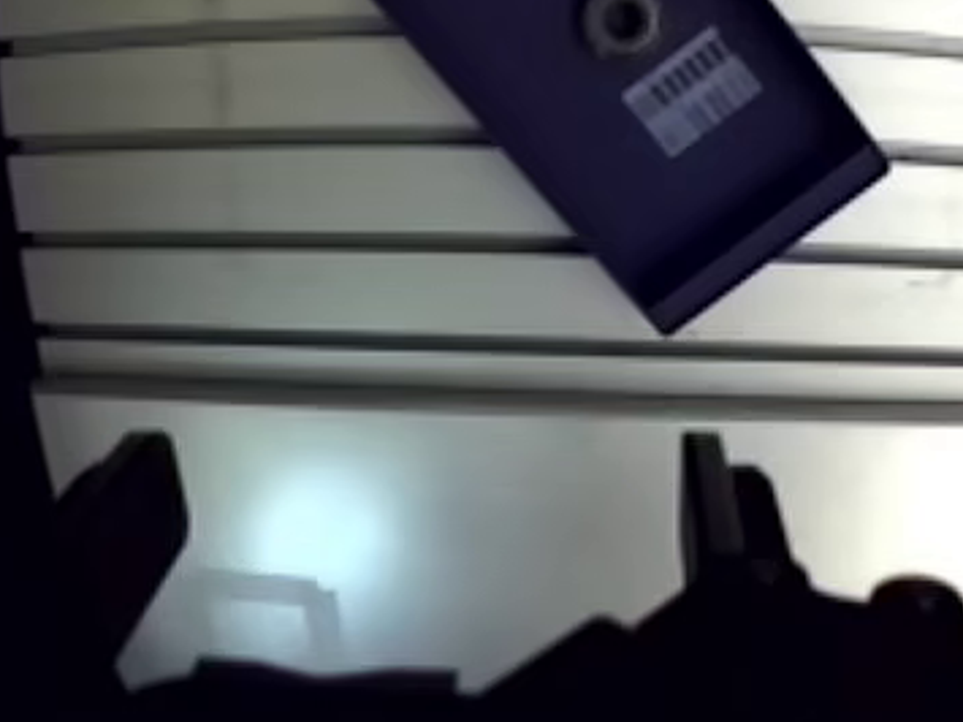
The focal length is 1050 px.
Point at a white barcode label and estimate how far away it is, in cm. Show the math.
Location: (701, 88)
Endpoints: (647, 127), (735, 59)
Size in the image = sqrt((735 - 647)^2 + (127 - 59)^2) = 111 px
Real size: about 4.9 cm
Distance = focal length * real size / size in the image = 1050 * 4.9 / 111 = 46.4 cm
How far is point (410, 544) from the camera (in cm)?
52.7
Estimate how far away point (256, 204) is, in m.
0.47
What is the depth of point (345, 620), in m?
0.55
